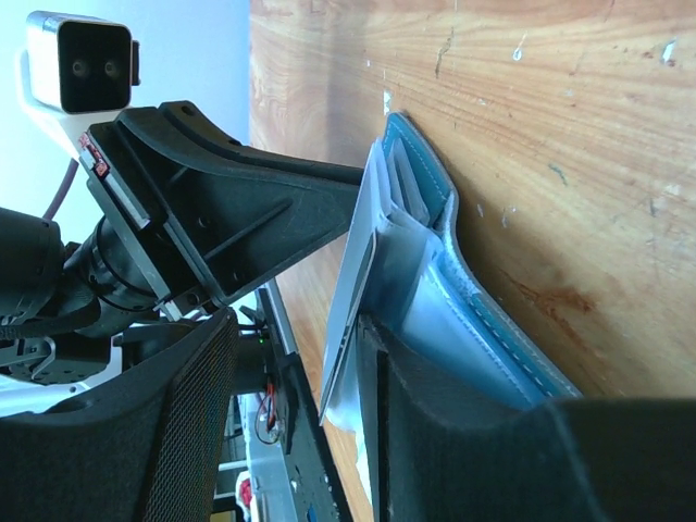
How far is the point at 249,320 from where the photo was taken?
54.1 cm

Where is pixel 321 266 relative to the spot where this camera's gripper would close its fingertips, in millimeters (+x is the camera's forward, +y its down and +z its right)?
(160, -15, -2)

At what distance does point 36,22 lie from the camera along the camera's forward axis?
20.1 cm

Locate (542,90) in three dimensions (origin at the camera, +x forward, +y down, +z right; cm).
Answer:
(10.8, -3.8, 4.4)

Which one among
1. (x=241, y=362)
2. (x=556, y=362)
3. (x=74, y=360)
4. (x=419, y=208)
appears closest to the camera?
(x=556, y=362)

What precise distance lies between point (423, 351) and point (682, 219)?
66 mm

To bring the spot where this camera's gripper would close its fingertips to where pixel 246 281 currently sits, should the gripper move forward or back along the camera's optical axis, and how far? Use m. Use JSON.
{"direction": "forward", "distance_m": 0.065}

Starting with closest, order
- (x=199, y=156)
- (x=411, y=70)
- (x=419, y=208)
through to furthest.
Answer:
(x=419, y=208) < (x=411, y=70) < (x=199, y=156)

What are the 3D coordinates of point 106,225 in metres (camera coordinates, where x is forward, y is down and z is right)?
(0.238, -0.019, -0.128)

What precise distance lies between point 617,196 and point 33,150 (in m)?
0.71

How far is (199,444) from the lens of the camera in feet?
0.30

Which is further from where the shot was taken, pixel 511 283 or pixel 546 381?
pixel 511 283

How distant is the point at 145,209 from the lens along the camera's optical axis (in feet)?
0.66

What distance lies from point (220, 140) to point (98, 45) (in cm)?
7.3

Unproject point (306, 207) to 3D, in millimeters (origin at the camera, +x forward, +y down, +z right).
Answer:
(198, -23, -18)

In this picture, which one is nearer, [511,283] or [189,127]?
[511,283]

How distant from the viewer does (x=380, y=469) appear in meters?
0.09

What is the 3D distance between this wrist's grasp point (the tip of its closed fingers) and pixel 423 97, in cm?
8.7

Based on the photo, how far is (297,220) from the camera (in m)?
0.20

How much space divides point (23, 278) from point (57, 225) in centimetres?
3.6

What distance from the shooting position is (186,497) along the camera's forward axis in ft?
0.27

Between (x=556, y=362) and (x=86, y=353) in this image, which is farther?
(x=86, y=353)

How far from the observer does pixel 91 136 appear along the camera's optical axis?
7.82 inches

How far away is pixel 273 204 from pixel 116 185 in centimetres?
7.2

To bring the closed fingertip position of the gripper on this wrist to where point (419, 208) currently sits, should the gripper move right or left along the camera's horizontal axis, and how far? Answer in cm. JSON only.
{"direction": "right", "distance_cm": 3.8}

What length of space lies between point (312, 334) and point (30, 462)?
11.83 inches

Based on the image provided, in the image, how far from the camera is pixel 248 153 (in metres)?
0.22
